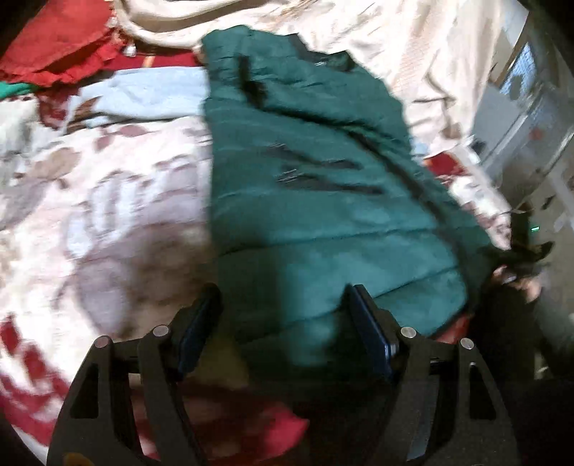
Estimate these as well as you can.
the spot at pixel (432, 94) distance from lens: 49.8 cm
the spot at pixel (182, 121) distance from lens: 22.6 cm
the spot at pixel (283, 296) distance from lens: 10.9 cm
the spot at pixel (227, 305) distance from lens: 10.7 cm
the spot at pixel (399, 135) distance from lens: 40.7 cm
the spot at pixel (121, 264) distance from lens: 10.4 cm
